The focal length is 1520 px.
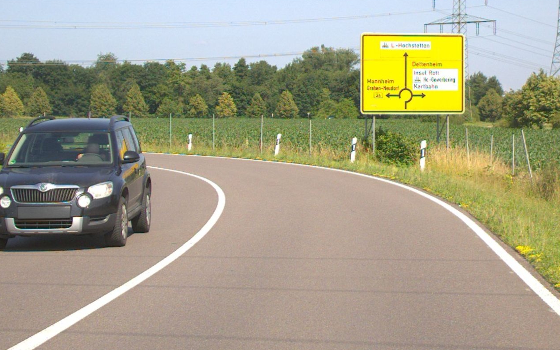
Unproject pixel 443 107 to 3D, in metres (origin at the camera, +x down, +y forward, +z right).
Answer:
(-2.21, 49.83, 5.37)

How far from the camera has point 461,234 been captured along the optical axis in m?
20.1

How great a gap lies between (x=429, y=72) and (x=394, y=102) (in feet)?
5.07

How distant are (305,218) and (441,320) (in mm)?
12433

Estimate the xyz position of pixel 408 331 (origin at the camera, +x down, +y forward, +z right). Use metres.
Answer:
(1.14, 11.12, 0.94)

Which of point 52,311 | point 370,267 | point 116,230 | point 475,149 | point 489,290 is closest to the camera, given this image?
point 52,311

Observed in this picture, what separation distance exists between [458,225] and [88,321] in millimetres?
10612

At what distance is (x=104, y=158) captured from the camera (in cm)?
2029

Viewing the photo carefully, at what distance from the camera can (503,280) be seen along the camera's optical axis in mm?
14510

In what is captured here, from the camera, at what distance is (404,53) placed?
162ft

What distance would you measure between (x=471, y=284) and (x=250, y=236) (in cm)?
665

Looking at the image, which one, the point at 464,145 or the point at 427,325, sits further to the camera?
the point at 464,145

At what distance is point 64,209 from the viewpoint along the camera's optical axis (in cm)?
1940

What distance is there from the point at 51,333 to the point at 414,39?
129ft

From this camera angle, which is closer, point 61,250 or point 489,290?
point 489,290

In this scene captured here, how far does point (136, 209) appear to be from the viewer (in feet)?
64.7

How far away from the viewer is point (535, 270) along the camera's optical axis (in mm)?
15434

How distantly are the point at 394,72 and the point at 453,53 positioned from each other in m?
2.06

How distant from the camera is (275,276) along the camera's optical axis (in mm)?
15005

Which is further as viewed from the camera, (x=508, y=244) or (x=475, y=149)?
(x=475, y=149)

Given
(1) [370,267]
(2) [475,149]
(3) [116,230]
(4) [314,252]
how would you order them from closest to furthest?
(1) [370,267], (4) [314,252], (3) [116,230], (2) [475,149]

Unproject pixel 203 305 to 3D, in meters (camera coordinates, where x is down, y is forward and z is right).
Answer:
(1.09, 12.82, -0.65)

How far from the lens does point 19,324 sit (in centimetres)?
1169
